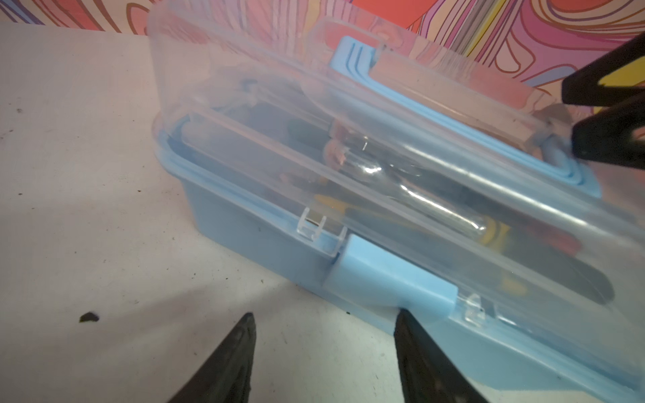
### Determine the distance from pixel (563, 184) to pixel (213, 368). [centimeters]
13.2

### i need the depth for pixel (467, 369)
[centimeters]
14.0

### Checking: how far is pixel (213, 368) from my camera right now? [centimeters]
6.7

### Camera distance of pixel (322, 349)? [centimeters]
14.1

